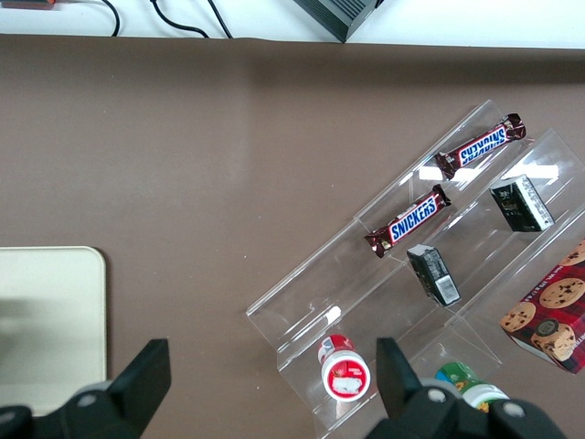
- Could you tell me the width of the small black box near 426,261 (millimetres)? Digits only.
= 38
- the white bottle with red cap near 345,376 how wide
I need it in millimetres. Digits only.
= 49
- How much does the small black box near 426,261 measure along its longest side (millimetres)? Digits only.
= 82
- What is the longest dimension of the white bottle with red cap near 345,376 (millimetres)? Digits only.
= 77
